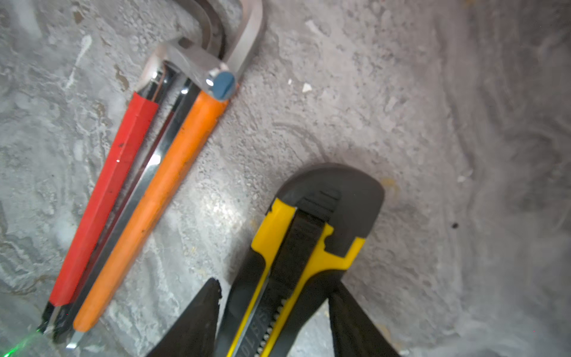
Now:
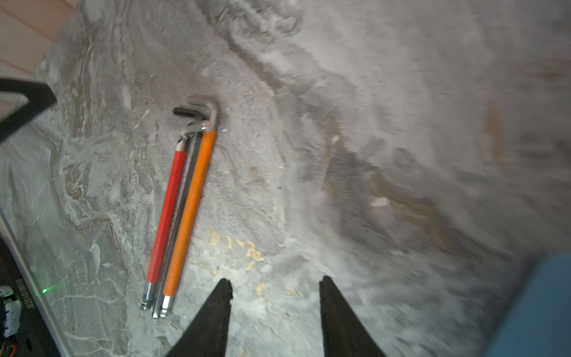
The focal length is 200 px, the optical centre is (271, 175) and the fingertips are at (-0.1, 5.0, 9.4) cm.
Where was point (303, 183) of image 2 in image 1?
[517, 217]
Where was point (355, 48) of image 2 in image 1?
out of view
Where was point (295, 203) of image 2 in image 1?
[492, 256]
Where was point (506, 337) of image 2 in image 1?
out of view
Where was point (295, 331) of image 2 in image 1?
out of view
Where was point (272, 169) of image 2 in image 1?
[439, 184]
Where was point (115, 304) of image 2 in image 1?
out of view
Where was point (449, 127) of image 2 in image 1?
out of view
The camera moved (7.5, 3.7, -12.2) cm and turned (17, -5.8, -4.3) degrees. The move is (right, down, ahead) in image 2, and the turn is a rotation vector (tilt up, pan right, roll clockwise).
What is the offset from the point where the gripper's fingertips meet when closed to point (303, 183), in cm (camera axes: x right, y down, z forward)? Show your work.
Match in image 1: (517, 217)
Lens distortion: small
With the camera's turn undone = (517, 217) rotated by (-17, 5.8, 4.3) degrees = (613, 325)
Disparity in x = 613 - 303 = 310 px
Pixels from centre = 613 - 271 = 342 px
Depth = (focal length * move right - pixels from centre * move ahead) / disparity = (200 * 7.5 - 342 * (-12.2)) / 310 = (1500 - (-4172.4)) / 310 = 5672.4 / 310 = 18.3 cm
Right of the camera = (x - centre x) * depth / focal length = (303 - 271) * 18.3 / 200 = 2.9 cm
Down from the camera = (y - centre y) * depth / focal length = (183 - 175) * 18.3 / 200 = 0.7 cm
From the fingertips = (right, down, depth) - fingertips = (2.9, 0.7, 18.3) - (-0.1, 5.0, 9.4) = (3.0, -4.3, 8.9) cm
Between the fingers? no
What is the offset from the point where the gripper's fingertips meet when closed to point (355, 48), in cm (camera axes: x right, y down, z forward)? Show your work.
Match in image 1: out of view, so can't triangulate
Depth: about 18.5 cm
Right of the camera: about 7.8 cm
Down from the camera: about -11.1 cm
From the fingertips = (right, down, depth) - fingertips = (7.8, -11.1, 18.5) - (-0.1, 5.0, 9.4) = (7.9, -16.1, 9.1) cm
Between the fingers? no
